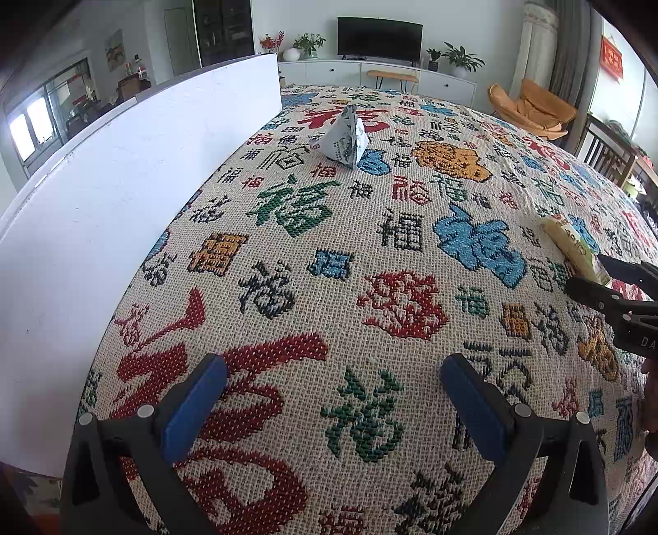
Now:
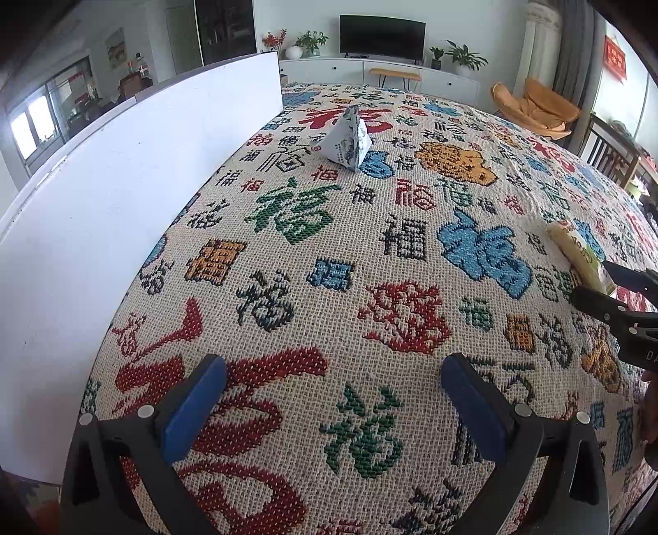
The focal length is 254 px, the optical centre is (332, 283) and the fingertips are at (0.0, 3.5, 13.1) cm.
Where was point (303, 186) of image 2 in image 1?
[303, 182]
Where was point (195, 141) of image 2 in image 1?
[196, 141]
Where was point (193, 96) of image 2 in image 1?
[193, 96]
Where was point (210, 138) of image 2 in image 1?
[213, 134]
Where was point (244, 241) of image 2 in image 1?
[246, 234]
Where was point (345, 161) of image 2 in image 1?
[343, 158]
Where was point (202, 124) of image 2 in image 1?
[203, 124]
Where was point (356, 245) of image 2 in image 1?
[355, 236]
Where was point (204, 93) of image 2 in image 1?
[204, 94]
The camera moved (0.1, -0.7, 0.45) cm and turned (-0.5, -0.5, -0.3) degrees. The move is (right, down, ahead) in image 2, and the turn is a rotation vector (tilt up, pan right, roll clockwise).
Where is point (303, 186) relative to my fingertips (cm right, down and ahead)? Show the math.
In image 1: (303, 182)
Lens distortion: small
Corrected for the turn = (303, 182) rotated by (0.5, 0.5, 0.3) degrees = (306, 179)
Parallax in y = 179 - 186 = -7 px, too small to triangulate
Estimated depth ~ 18.7 cm
Right of the camera ~ -2.3 cm
Down from the camera ~ -7.5 cm
Offset = (right, down, depth) - fingertips = (-2.3, -7.5, 18.7) - (0.0, 3.5, 13.1) = (-2.3, -11.0, 5.6) cm
Would closing now pinch that exact spot? no
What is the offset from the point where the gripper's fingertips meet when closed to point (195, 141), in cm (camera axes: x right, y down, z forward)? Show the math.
In image 1: (196, 141)
Lens distortion: too large to triangulate
Estimated depth ~ 16.6 cm
Right of the camera ~ -11.5 cm
Down from the camera ~ -11.9 cm
Offset = (right, down, depth) - fingertips = (-11.5, -11.9, 16.6) - (0.0, 3.5, 13.1) = (-11.5, -15.4, 3.5) cm
Would closing now pinch that exact spot? no
